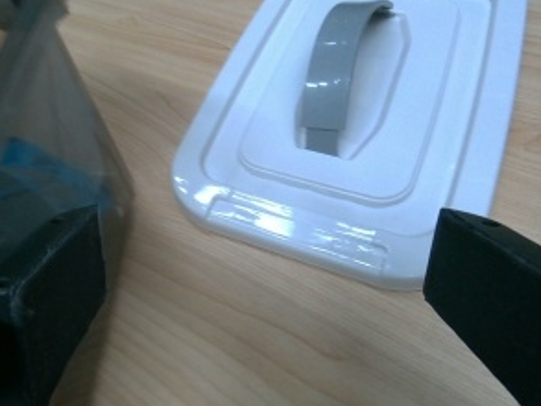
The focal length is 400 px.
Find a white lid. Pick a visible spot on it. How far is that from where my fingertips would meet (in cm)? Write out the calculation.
Where the fingertips would meet: pixel (256, 233), depth ≈ 11.2 cm
White lid: pixel (340, 211), depth ≈ 20.7 cm
Ahead = object depth - fingertip depth = 20.7 - 11.2 = 9.5 cm
Right of the fingertips ≈ 5.1 cm
Down from the fingertips ≈ -0.6 cm
Distance = sqrt(ahead^2 + right^2 + down^2) = sqrt(9.5^2 + 5.1^2 + (-0.6)^2) = 10.8 cm
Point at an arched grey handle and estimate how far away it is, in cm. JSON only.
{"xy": [333, 59], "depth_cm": 21.2}
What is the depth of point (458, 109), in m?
0.22
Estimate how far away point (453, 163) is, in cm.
21.1
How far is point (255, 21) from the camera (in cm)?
29.1
